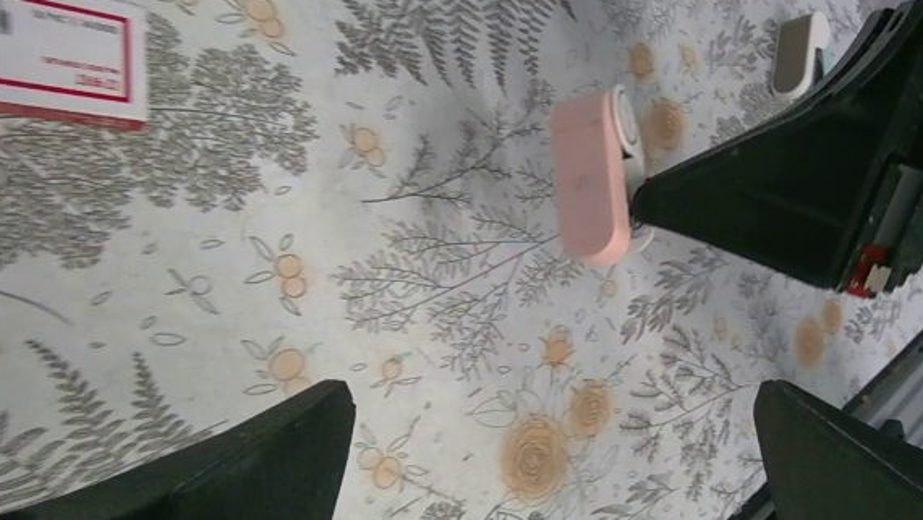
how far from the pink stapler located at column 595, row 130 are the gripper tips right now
about 12.2 centimeters

